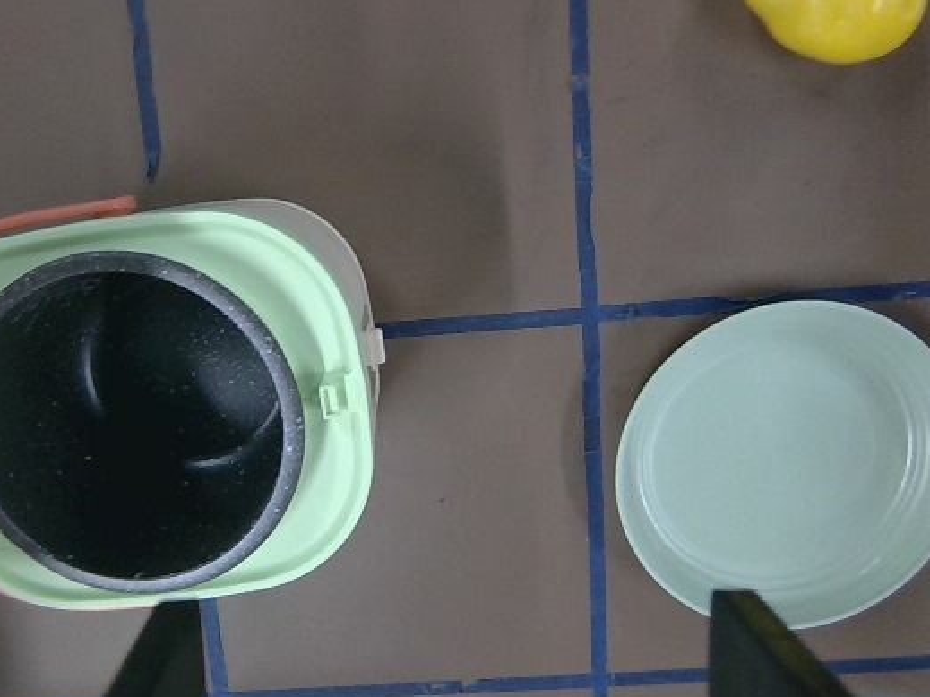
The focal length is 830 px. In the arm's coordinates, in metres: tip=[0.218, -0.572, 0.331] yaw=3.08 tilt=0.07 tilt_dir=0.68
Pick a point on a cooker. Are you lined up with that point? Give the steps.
Cooker: at (332, 267)
Going straight down, the gripper lands at: (441, 330)
Error right in the picture ≈ -0.046 m
Error up in the picture ≈ 0.050 m
Picture right, in the arm's axes = (cos(yaw), sin(yaw)) = (cos(3.08), sin(3.08)) = (-0.998, 0.062)
Picture up, in the arm's axes = (-sin(yaw), cos(yaw)) = (-0.062, -0.998)
Move = error right · picture right + error up · picture up = -0.046 · (-0.998, 0.062) + 0.050 · (-0.062, -0.998) = (0.043, -0.053) m
Target = tip + move = (0.218, -0.572) + (0.043, -0.053) = (0.261, -0.625) m
Distance to move = √(0.043² + (-0.053)²) = 0.068 m
Lined up (within 0.02 m)? 0.068 ≥ 0.02, so no
